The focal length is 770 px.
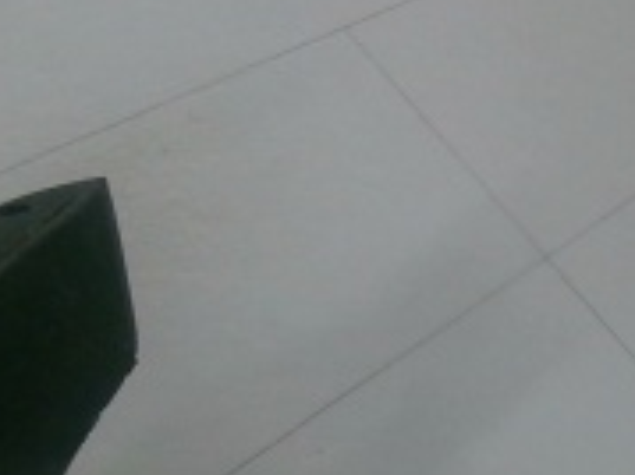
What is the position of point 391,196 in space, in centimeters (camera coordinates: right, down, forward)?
(2.0, -1.1, 20.6)

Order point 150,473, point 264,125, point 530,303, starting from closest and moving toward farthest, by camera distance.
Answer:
point 150,473 → point 530,303 → point 264,125

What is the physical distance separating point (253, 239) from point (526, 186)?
0.076 meters

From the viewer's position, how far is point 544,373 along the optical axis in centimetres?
18.3

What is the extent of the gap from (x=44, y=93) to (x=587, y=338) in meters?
0.153

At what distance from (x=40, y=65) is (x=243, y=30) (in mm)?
54

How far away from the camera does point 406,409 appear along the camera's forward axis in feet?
0.581

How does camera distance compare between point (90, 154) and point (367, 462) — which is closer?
point (367, 462)

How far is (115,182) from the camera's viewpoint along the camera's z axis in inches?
8.00

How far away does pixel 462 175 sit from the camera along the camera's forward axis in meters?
0.211

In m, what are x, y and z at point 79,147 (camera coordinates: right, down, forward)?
(-0.058, -0.022, 0.208)

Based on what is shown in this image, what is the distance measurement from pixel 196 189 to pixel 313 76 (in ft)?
0.162

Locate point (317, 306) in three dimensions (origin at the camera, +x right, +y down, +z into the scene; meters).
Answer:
(0.001, 0.017, 0.189)

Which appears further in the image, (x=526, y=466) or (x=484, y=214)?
(x=484, y=214)

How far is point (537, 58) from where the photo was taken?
0.235 metres

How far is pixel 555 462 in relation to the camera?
17.2cm

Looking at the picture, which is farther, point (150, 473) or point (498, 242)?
point (498, 242)

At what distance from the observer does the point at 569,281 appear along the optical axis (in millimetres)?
196

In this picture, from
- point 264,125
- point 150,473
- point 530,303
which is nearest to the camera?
point 150,473

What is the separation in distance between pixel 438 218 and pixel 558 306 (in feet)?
0.130

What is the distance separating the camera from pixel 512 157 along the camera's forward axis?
0.706ft

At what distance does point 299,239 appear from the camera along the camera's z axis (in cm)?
19.8
